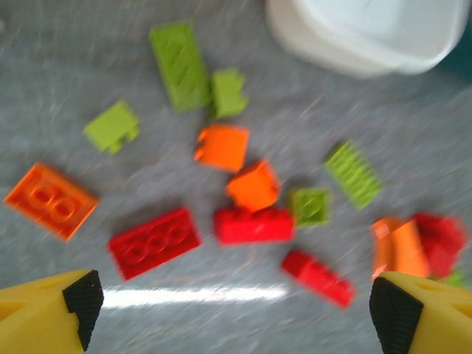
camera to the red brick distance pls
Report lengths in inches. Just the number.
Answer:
8.7
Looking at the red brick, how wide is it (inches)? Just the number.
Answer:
1.3
